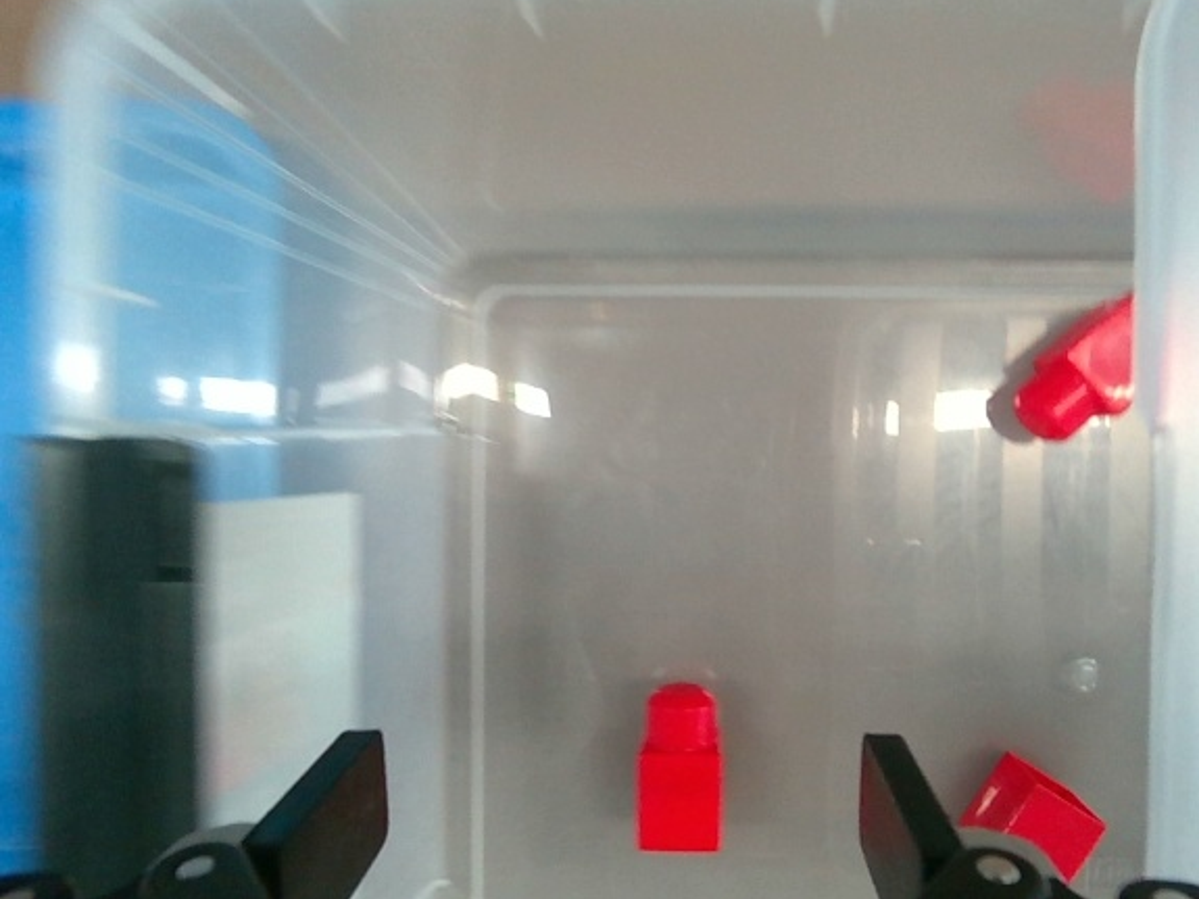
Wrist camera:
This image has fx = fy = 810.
<question>How long is the red block in m?</question>
<answer>Best guess, 0.061 m.</answer>
<question>Set the gripper width for the red block: how wide is it in m?</question>
<answer>The red block: about 0.031 m.</answer>
<question>Say the depth of the red block. Answer in m.</question>
<answer>Around 0.295 m.</answer>
